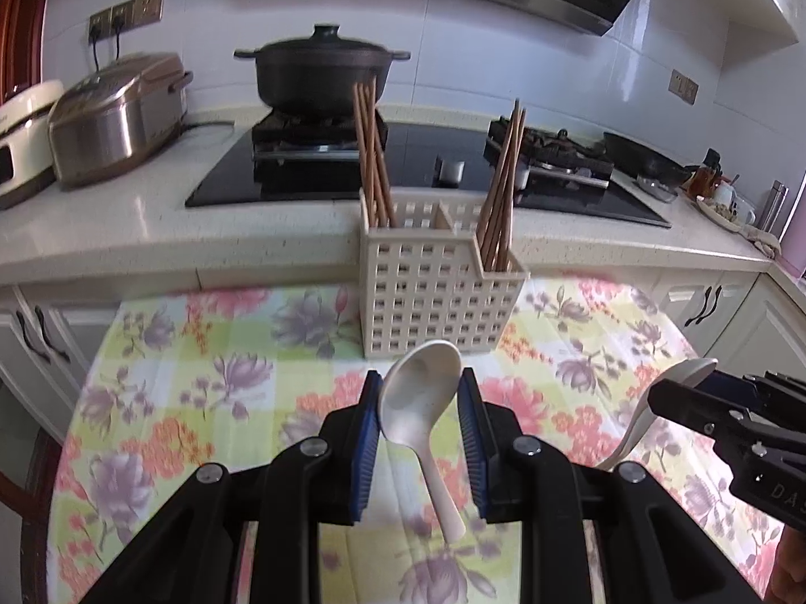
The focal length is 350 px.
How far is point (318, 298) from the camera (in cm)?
39.6
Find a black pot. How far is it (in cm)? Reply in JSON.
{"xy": [307, 77], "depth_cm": 41.1}
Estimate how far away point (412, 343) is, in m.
0.339
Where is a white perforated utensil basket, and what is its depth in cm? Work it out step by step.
Location: (427, 287)
Endpoints: (360, 273), (528, 273)
Size in the image = 528 − 360 = 168 px
Real size ≈ 14.8 cm
Distance = focal length × real size ÷ size in the image = 350 × 14.8 ÷ 168 = 30.8 cm
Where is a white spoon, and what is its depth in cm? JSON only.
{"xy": [420, 384], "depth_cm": 12.2}
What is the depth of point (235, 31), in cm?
57.1
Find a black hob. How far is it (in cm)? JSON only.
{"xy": [326, 174], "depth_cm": 45.3}
